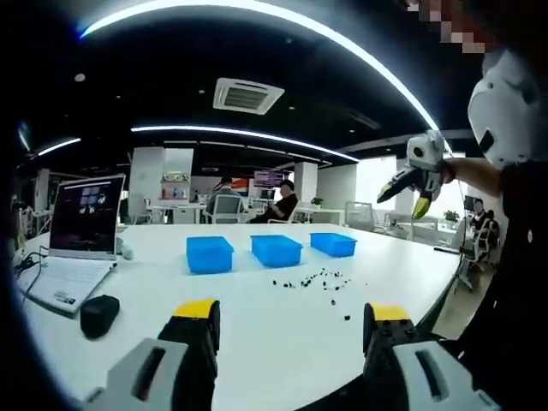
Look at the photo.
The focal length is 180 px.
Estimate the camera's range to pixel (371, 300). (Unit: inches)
11.9 inches.
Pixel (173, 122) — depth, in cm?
276.1 centimeters.
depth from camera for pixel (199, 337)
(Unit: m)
0.062 meters.
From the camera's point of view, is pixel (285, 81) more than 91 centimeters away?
Yes.
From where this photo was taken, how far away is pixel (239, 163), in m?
4.808 meters.
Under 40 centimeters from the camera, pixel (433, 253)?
No.
